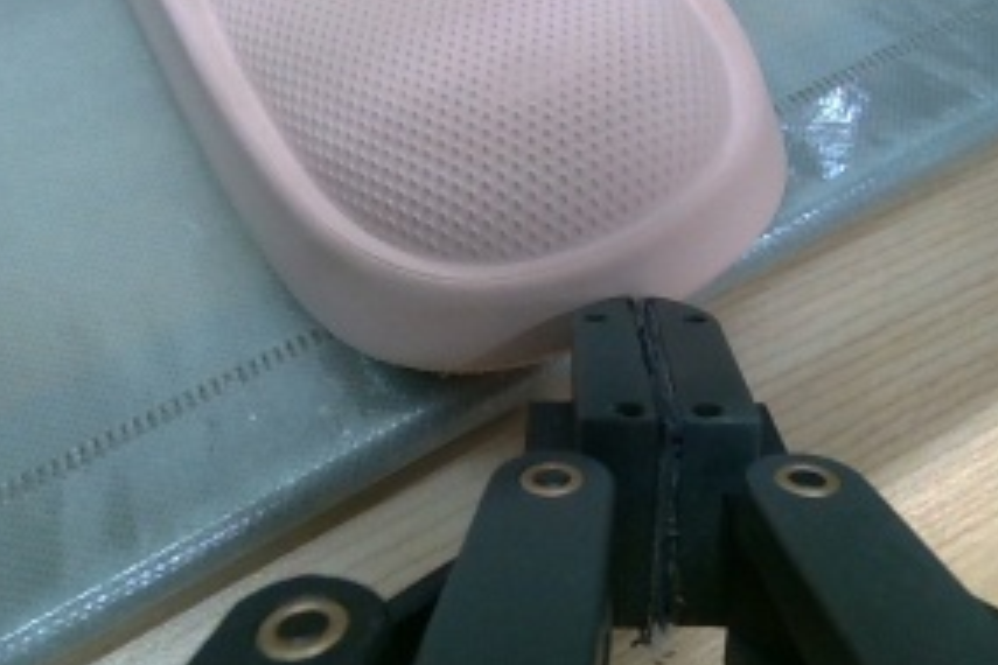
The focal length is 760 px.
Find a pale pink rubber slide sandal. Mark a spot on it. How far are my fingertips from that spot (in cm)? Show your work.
Where the fingertips would meet: at (622, 341), depth ≈ 10.8 cm
Pale pink rubber slide sandal: at (481, 120), depth ≈ 11.0 cm
Forward = object depth − fingertip depth = 11.0 − 10.8 = 0.2 cm
Right of the fingertips ≈ -2.0 cm
Down from the fingertips ≈ -3.2 cm
Total distance = √(forward² + right² + down²) = √(0.2² + (-2.0)² + (-3.2)²) = 3.8 cm
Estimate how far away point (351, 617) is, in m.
0.059
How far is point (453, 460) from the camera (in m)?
0.126
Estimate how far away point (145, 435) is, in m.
0.125
